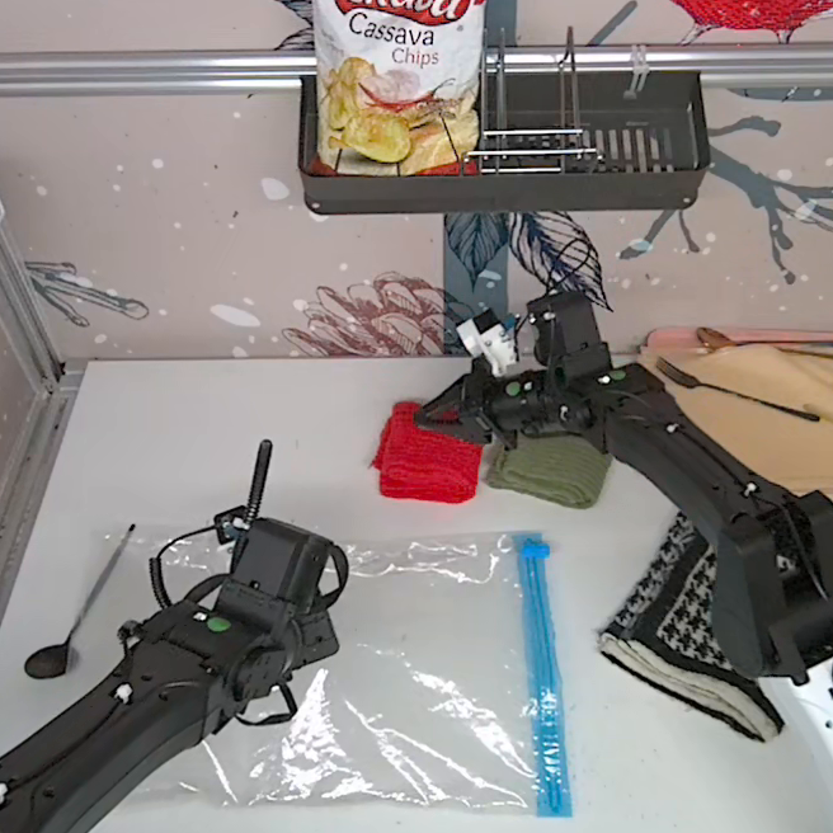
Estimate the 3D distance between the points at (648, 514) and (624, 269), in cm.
33.6
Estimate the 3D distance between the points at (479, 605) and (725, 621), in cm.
33.6
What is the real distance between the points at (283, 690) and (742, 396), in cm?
72.4
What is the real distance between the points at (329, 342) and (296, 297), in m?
0.08
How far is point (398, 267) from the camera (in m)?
1.20
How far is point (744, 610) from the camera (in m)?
0.67
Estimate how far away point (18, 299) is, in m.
1.17
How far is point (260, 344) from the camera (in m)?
1.27
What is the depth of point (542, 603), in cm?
96.2
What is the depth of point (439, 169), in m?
0.92
